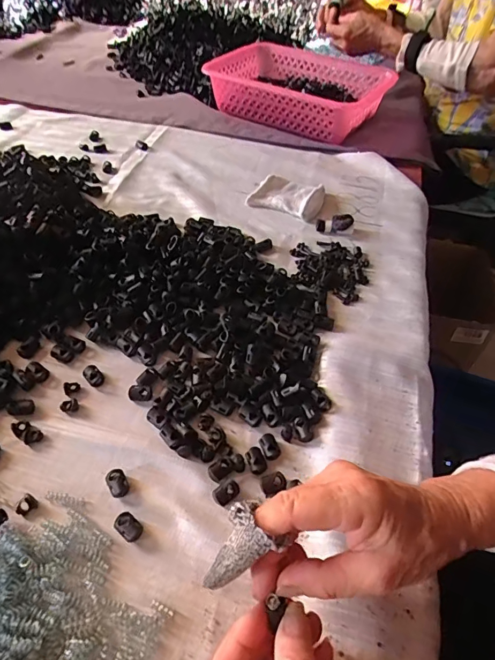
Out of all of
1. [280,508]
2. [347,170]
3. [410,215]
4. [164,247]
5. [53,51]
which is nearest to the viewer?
[280,508]

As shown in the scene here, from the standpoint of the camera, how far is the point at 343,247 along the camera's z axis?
1.712 ft

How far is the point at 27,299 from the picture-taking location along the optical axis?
1.391ft

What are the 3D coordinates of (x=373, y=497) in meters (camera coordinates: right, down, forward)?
(0.066, 0.088, 0.222)

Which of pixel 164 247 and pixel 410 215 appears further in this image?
pixel 410 215

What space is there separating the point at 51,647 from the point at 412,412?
1.038ft

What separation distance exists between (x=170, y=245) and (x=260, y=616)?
374 millimetres

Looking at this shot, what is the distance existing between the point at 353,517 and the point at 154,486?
0.565 ft

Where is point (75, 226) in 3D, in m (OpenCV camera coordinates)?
(-0.194, -0.117, 0.480)

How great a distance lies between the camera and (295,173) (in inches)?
25.03

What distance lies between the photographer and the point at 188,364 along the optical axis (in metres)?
0.40

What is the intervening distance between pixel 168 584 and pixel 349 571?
5.23 inches

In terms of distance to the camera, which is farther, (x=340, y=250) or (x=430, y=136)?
(x=430, y=136)

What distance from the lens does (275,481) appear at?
1.098 ft

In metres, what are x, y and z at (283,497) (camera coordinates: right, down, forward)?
(0.019, 0.090, 0.228)

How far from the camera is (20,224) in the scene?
0.45 meters

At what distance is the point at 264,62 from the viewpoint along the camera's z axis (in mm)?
772

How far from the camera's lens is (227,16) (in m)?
0.92

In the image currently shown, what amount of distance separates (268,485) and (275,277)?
22.4 centimetres

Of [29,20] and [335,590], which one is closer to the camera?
[335,590]

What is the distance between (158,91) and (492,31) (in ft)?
1.84

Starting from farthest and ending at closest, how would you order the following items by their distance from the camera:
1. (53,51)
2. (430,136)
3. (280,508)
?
(53,51), (430,136), (280,508)

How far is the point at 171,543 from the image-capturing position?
0.30 m
